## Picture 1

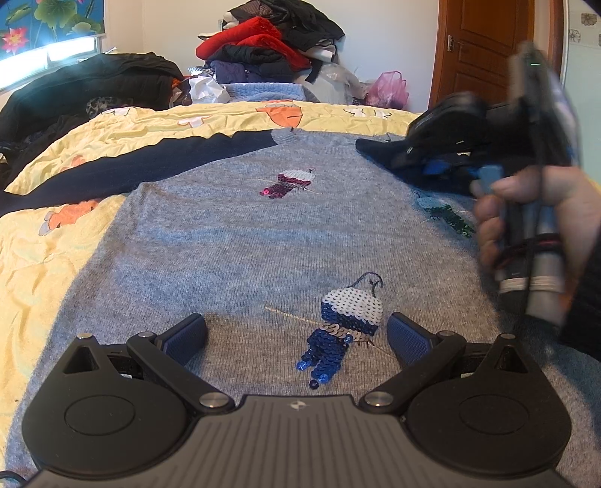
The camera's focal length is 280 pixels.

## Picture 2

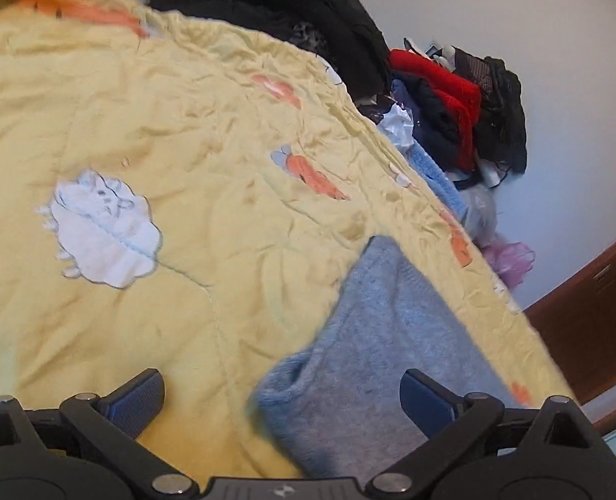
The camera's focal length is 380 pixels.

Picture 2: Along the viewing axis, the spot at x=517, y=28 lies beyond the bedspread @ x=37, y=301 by 181 cm.
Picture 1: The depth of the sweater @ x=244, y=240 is 20 cm.
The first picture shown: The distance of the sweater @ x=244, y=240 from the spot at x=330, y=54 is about 189 cm.
